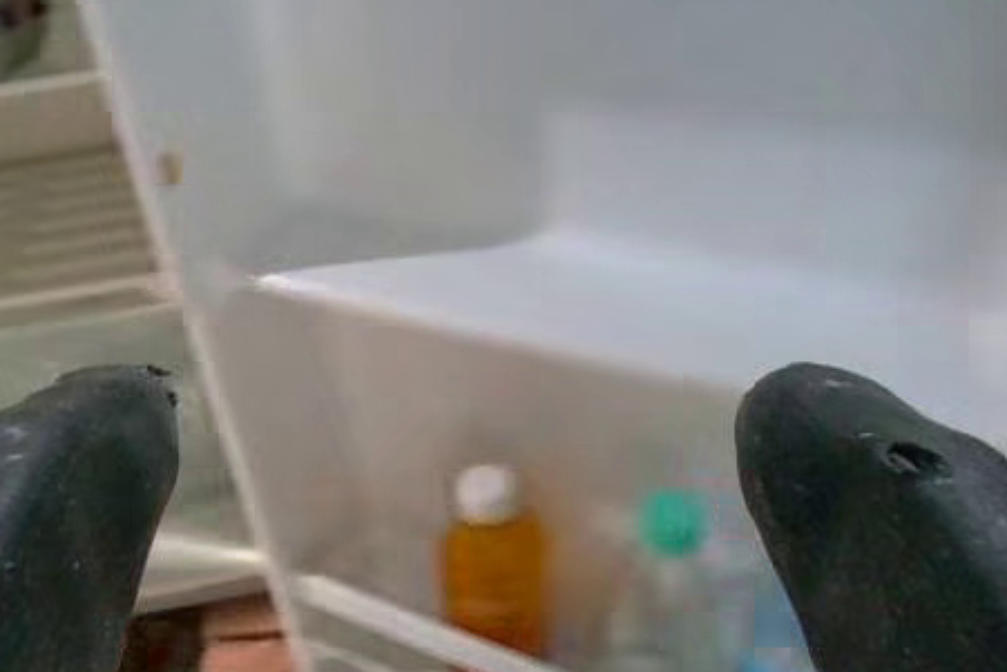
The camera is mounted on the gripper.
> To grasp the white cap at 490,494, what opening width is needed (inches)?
1.4 inches
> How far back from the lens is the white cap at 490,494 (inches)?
19.8 inches
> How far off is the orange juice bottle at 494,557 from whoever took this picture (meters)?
0.524 meters
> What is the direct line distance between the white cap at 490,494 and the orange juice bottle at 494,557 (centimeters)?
4.5 centimeters
